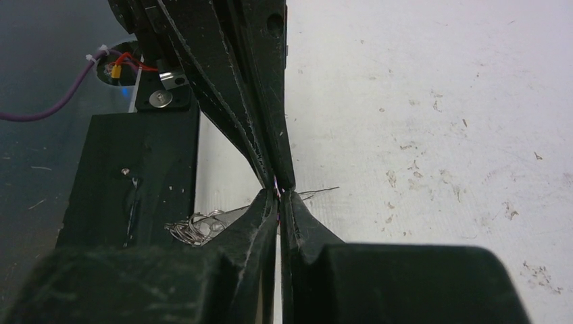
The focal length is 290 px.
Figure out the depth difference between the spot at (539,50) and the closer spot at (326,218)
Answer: Around 140 mm
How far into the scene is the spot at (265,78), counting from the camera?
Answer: Around 129 mm
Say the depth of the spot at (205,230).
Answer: Around 308 mm
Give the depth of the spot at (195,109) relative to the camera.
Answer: Around 384 mm
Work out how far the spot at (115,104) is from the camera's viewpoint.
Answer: Around 388 mm
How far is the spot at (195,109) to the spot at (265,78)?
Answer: Around 279 mm
